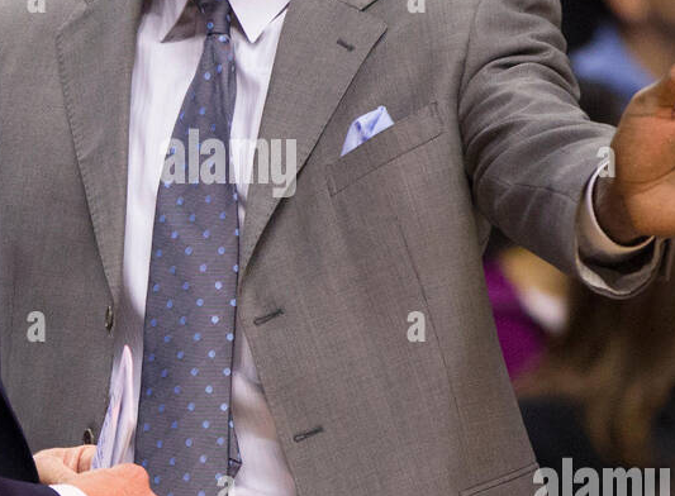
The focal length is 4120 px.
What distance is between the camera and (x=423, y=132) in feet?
9.61

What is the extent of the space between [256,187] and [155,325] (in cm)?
13

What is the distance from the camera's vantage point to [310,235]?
294 centimetres

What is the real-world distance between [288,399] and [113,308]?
16 centimetres

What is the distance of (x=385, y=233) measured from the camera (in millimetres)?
2924

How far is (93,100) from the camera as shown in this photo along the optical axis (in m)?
3.09

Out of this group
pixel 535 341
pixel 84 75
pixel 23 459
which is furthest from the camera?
pixel 535 341

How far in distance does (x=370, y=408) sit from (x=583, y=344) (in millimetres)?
2034

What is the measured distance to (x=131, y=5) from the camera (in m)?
3.13

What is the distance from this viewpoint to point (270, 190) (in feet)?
9.60

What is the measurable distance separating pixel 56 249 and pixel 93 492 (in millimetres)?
467

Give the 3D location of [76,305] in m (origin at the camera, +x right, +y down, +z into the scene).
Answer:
(-0.19, 0.04, 3.02)

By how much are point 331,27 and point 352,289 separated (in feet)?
0.69

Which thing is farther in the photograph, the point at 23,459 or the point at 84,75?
the point at 84,75

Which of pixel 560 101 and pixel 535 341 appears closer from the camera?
pixel 560 101

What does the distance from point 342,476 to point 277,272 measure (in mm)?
159

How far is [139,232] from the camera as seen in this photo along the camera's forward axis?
3007 millimetres

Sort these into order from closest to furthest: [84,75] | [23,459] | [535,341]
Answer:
[23,459], [84,75], [535,341]

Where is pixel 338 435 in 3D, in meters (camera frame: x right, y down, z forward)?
(0.00, 0.13, 2.87)

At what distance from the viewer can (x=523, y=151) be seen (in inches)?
109

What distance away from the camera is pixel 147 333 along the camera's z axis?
9.73 feet

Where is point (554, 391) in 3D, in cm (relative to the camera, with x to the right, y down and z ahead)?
(25, 17, 483)

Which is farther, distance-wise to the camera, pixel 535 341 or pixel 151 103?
pixel 535 341
